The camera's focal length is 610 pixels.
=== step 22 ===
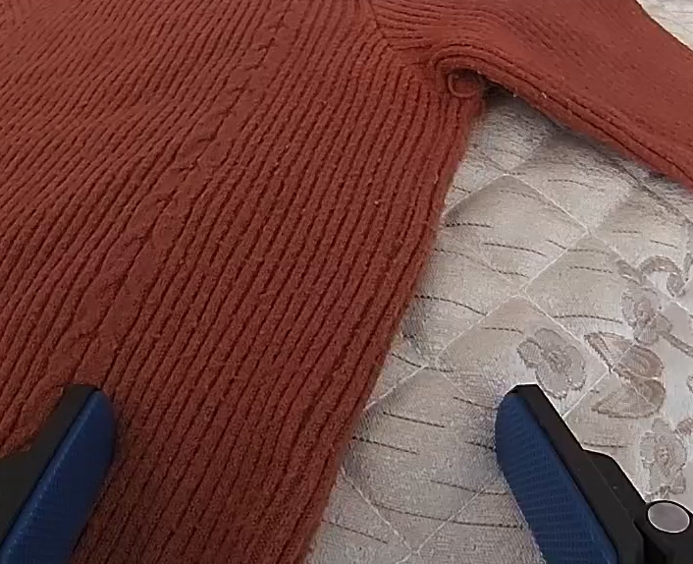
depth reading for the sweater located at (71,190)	5.5 inches.
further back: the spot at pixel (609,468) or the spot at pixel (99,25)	The spot at pixel (99,25).
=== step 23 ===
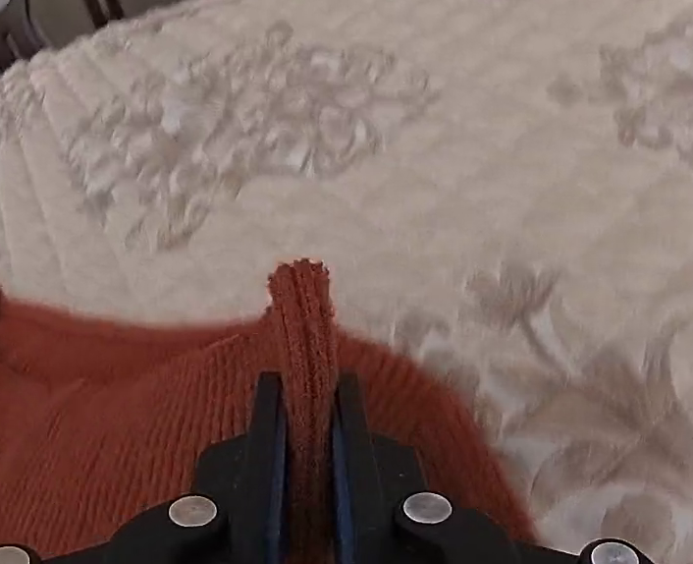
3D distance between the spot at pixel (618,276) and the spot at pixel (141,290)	7.1 inches.
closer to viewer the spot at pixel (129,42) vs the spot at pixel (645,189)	The spot at pixel (645,189).
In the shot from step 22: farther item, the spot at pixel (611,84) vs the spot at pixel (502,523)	The spot at pixel (611,84).
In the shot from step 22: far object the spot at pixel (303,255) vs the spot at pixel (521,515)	The spot at pixel (303,255).
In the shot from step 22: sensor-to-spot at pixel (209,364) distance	4.6 inches.
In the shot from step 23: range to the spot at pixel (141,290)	9.4 inches.
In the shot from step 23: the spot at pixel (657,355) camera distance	5.8 inches.
